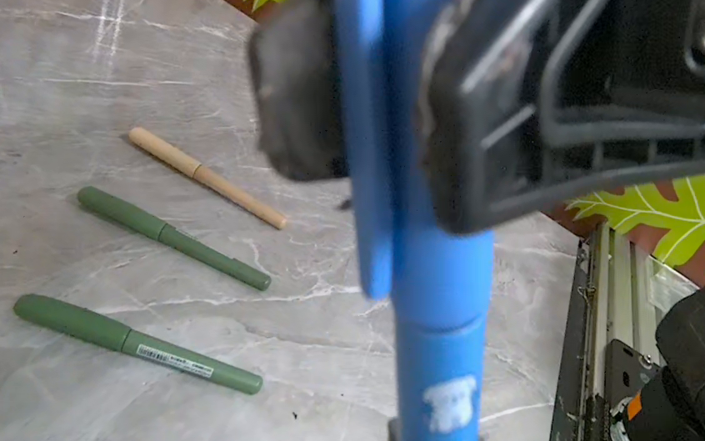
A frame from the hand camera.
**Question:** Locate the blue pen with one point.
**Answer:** x=438, y=405

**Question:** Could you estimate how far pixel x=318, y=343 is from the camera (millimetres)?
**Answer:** The camera is 402mm from pixel x=318, y=343.

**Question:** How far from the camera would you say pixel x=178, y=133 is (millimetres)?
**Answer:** Roughly 500mm from the viewpoint.

